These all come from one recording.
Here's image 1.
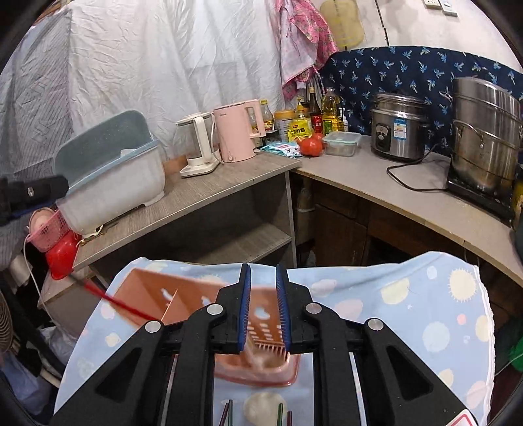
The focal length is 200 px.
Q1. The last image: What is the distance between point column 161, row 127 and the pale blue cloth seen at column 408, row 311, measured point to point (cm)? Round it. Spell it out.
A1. Ninety-five centimetres.

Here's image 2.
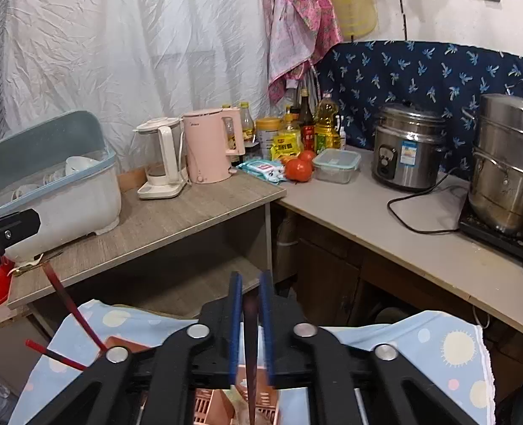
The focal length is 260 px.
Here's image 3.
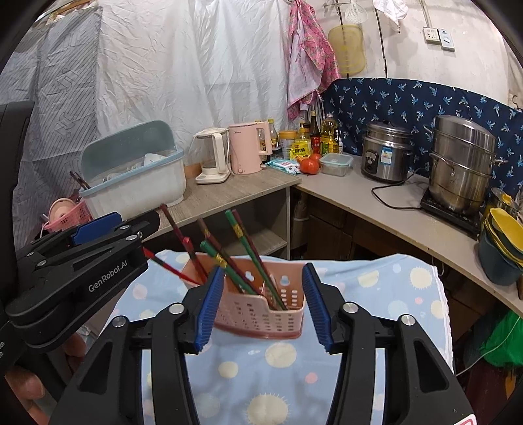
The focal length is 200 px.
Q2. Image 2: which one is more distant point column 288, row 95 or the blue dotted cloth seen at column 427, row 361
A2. Point column 288, row 95.

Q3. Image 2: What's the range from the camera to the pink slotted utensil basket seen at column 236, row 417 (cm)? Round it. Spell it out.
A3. Twenty-five centimetres.

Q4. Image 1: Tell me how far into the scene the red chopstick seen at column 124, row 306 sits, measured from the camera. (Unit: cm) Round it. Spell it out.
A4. Sixteen centimetres.

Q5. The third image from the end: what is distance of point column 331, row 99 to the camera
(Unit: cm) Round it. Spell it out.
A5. Seventy-eight centimetres.

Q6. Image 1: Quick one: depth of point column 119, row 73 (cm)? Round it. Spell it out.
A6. Forty-eight centimetres.

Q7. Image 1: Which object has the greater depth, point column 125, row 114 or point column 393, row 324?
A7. Point column 125, row 114.

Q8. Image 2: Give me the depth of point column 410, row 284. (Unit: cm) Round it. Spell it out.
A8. Fifty-seven centimetres.

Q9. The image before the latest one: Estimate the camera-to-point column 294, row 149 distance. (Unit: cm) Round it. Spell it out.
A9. Ninety-five centimetres.

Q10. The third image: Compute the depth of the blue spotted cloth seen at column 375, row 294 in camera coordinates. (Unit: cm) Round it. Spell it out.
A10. Thirty-five centimetres.

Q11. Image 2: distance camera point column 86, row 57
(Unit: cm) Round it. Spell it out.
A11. Fifty-seven centimetres.

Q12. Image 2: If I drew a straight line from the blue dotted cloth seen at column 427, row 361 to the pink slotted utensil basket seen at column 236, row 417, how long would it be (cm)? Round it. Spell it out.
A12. Twenty-eight centimetres.

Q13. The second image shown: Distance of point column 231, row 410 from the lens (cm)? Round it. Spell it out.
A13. Twenty-five centimetres.

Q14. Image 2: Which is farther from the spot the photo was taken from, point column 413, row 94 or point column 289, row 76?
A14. Point column 289, row 76.

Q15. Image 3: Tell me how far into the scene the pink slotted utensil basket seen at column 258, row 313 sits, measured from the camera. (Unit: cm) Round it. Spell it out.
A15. Twenty-eight centimetres.

